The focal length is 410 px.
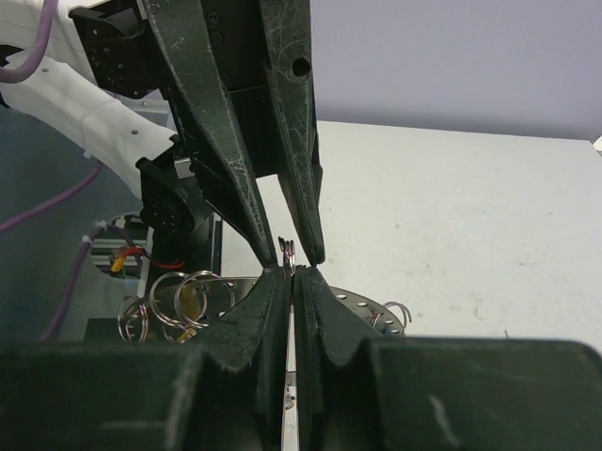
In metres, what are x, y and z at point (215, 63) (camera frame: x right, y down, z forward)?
(-0.034, -0.065, 0.162)

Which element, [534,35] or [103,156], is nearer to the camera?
[103,156]

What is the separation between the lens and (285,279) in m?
0.14

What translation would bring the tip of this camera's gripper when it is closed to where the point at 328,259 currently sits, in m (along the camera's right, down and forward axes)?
(0.039, 0.026, 0.376)

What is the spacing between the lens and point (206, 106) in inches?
6.35

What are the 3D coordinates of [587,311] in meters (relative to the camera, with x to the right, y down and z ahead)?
(0.383, 0.115, 0.541)

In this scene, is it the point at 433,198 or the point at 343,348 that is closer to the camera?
the point at 343,348

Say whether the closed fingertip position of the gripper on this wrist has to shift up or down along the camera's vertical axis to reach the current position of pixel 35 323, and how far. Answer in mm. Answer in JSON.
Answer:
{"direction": "down", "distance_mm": 83}

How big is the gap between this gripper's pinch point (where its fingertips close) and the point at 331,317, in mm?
55

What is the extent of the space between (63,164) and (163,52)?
47.7 centimetres

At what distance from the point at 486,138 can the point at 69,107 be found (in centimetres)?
67.2

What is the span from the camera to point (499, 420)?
1.23 inches

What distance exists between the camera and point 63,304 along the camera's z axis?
42.7 cm

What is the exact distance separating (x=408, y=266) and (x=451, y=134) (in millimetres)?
324

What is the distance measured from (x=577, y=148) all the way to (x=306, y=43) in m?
0.81

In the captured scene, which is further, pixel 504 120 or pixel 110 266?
pixel 504 120

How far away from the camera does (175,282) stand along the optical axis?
458 mm

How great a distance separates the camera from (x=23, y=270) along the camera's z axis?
44.7 centimetres

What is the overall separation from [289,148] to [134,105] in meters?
0.56

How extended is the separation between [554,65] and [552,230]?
0.932 feet

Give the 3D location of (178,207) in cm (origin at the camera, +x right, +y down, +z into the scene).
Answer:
(-11.6, -1.7, 38.5)

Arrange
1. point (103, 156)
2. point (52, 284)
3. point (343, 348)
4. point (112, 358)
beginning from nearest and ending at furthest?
point (112, 358), point (343, 348), point (103, 156), point (52, 284)

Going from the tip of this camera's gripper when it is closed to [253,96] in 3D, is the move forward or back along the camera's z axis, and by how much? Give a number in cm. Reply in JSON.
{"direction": "forward", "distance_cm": 3.7}

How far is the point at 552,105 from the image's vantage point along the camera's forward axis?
746mm

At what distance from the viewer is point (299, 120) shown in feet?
0.55

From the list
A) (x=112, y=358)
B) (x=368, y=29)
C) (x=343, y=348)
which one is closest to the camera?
(x=112, y=358)

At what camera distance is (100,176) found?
547mm
